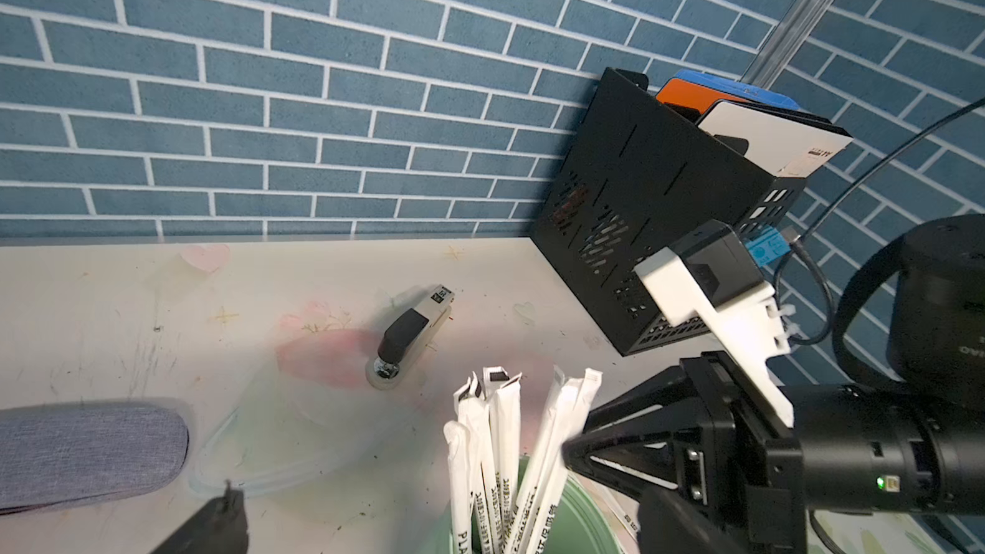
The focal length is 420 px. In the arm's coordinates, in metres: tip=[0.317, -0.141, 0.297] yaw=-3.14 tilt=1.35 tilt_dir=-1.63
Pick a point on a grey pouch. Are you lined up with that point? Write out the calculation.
Grey pouch: pixel (19, 460)
Going straight down, the gripper lands: below the image
Offset right in the image: about -0.227 m
Offset up in the image: about 0.100 m
Image right, in the arm's axes = (cos(yaw), sin(yaw)) = (cos(-3.14), sin(-3.14)) = (-1.000, -0.002)
Image up, in the arm's axes = (-sin(yaw), cos(yaw)) = (0.002, -1.000)
Move = offset right * image right + offset up * image up = -0.227 * (-1.000, -0.002) + 0.100 * (0.002, -1.000) = (0.227, -0.100) m
Goal = tip + move = (0.317, -0.141) + (0.227, -0.100) = (0.544, -0.241) m
Length of the move = sqrt(0.227^2 + (-0.100)^2) = 0.248 m
Lined up (within 0.02 m)? 0.248 >= 0.02, so no
